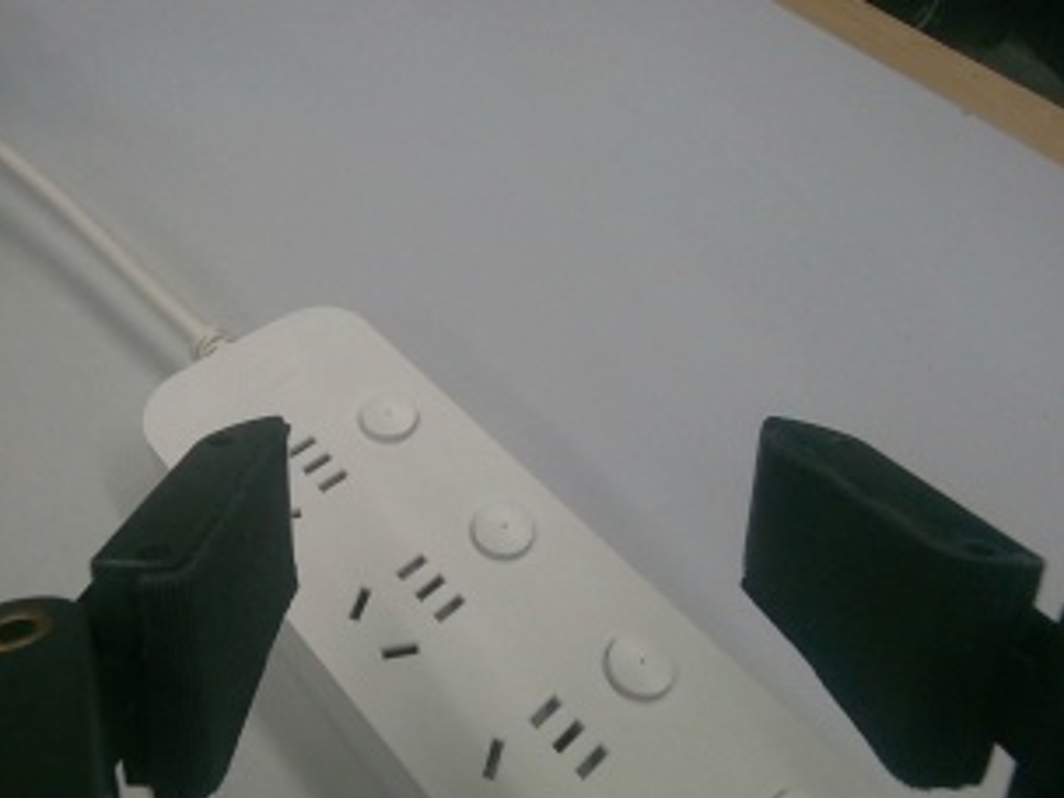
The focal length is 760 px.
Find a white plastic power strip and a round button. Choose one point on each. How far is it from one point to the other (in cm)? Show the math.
White plastic power strip: at (547, 712), depth ≈ 15.3 cm
Round button: at (635, 663), depth ≈ 15.8 cm
Difference across the image ≈ 2.1 cm
Depth difference = 15.8 - 15.3 = 0.5 cm
Distance = √(difference across the image² + depth difference²) = √(2.1² + 0.5²) = 2.2 cm
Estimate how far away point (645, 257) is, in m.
0.284
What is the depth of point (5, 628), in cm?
6.6
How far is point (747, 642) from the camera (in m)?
0.198
